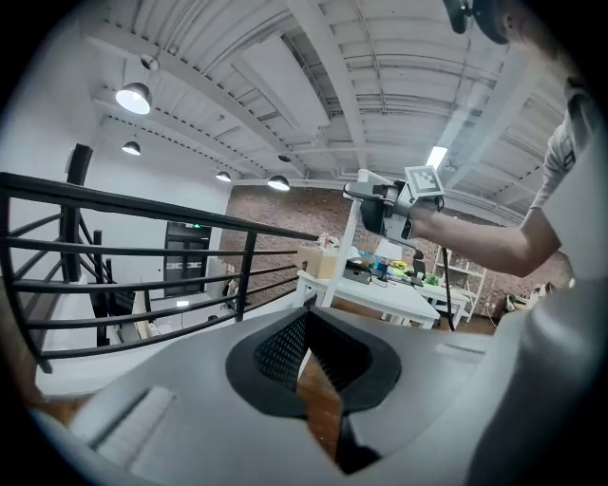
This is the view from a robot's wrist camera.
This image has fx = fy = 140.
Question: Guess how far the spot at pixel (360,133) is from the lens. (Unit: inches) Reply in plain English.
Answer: From where the picture was taken, the spot at pixel (360,133) is about 78.9 inches away.

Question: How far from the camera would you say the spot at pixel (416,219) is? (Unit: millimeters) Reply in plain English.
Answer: Looking through the camera, the spot at pixel (416,219) is about 225 millimeters away.

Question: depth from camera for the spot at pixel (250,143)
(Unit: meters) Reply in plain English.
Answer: From where the picture was taken, the spot at pixel (250,143) is about 3.400 meters away.

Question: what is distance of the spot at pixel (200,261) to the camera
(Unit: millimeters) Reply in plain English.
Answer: The estimated depth of the spot at pixel (200,261) from the camera is 5702 millimeters.

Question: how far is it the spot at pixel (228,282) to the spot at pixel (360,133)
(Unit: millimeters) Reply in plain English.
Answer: The distance separating the spot at pixel (228,282) and the spot at pixel (360,133) is roughly 6289 millimeters.

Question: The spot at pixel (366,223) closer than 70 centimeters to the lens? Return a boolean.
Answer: true

